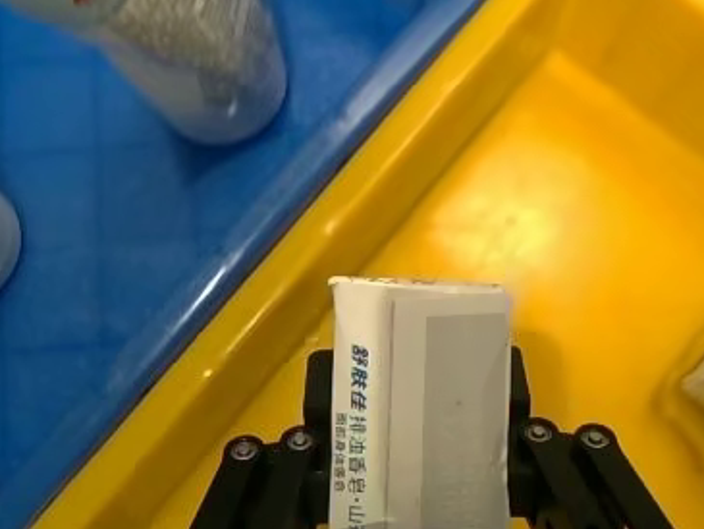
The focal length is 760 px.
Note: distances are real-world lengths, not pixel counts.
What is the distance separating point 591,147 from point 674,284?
5.4 centimetres

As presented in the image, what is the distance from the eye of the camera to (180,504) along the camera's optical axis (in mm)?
245

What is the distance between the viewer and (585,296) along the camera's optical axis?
249 mm

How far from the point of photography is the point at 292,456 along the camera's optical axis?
151mm

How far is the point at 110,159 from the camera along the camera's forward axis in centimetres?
27.0

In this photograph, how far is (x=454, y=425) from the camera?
0.145 meters

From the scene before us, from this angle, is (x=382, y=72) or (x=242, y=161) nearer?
(x=382, y=72)

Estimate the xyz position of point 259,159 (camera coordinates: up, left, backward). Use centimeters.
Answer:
(3.6, 3.2, -26.5)

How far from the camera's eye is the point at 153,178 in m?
0.267

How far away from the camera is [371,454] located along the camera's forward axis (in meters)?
0.144

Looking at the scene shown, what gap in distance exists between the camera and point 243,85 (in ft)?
0.725

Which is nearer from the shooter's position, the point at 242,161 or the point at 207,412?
the point at 207,412

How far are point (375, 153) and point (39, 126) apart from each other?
143 millimetres

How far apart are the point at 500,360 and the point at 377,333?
0.025 m

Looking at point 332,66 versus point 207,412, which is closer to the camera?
point 207,412

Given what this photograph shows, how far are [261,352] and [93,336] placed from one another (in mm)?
80

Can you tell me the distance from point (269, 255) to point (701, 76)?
0.136 meters

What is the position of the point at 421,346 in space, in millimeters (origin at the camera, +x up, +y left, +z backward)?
(-16, -13, -145)

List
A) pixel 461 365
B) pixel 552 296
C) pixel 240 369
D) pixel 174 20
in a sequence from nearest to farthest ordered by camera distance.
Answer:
pixel 461 365 < pixel 174 20 < pixel 240 369 < pixel 552 296

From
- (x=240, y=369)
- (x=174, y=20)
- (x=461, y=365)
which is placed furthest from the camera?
(x=240, y=369)

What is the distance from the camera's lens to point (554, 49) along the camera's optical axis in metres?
0.259

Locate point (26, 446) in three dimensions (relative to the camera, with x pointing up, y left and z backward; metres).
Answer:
(-0.061, 0.109, -0.255)

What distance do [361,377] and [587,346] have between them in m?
0.126
